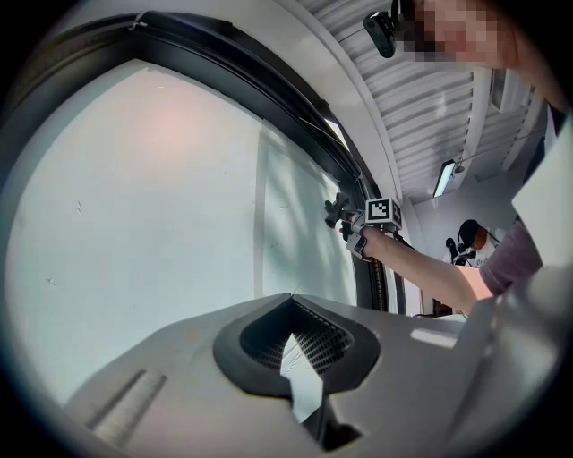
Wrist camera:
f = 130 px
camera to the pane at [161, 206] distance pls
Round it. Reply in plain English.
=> 0.12m from the camera.
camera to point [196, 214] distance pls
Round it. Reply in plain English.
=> 0.15m from the camera.
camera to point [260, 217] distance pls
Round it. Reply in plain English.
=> 0.22m from the camera.
